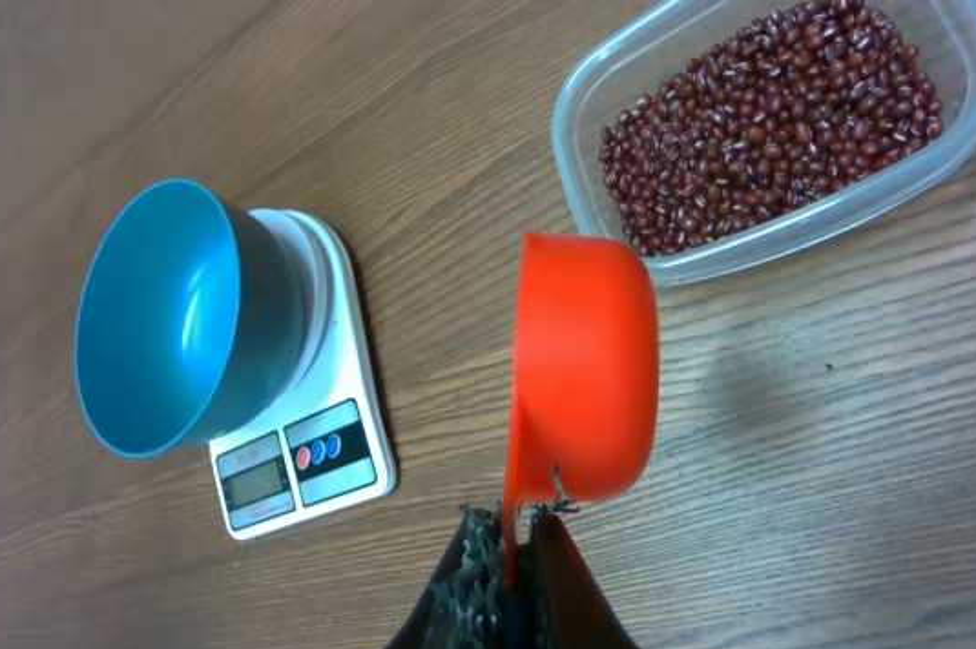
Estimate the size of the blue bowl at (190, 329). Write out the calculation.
Real span ~ 15.9 cm
Opposite edges: (122, 455), (243, 212)
Span in the image = sqrt((243 - 122)**2 + (455 - 212)**2) = 271 px
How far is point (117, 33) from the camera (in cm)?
51.5
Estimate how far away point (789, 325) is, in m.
0.277
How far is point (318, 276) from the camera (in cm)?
38.3
